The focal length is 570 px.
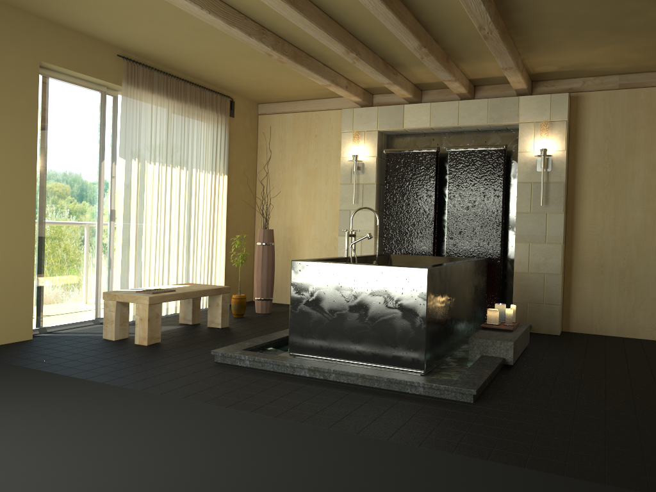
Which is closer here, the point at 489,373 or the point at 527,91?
the point at 489,373

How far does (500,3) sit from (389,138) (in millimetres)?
2801

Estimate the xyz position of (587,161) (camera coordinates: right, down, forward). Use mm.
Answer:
(2688, -789, 5878)

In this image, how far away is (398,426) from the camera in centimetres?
289

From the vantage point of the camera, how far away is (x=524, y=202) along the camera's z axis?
5.84 metres

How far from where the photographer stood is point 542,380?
389cm

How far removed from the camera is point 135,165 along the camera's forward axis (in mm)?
5639

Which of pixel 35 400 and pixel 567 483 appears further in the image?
pixel 35 400

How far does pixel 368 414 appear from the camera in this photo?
10.1 ft

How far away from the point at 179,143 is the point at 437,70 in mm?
2853

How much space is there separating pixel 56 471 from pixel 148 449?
1.25 feet

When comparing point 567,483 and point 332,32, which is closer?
point 567,483

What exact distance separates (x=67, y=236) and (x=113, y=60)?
5.65 feet

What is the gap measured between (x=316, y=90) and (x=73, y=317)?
3.68 metres

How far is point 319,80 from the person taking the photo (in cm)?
579

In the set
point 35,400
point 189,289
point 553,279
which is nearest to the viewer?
point 35,400

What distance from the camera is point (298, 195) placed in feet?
24.2

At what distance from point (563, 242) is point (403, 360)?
2724 millimetres

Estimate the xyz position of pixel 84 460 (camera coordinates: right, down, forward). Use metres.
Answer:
(-1.01, 0.93, 2.36)

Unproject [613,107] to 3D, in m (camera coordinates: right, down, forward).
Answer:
(2.90, -1.32, 5.78)

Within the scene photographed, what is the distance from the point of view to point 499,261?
596cm

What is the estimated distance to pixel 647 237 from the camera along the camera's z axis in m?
5.64

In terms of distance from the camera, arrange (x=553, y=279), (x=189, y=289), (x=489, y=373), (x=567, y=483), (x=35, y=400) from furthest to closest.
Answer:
(x=553, y=279) → (x=189, y=289) → (x=489, y=373) → (x=35, y=400) → (x=567, y=483)
